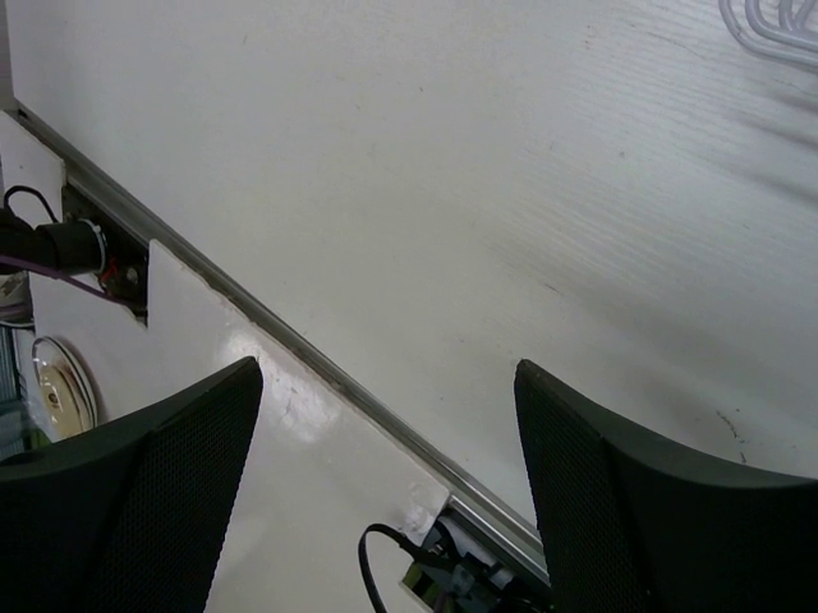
How should I move, left or right, to get my gripper in line with the dish rack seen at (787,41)?
A: right
B: left

A: right

In the approach direction, what's the distance between the fingertips and the dish rack?
A: 0.24m
B: 0.14m
C: 0.08m

B: 0.14m

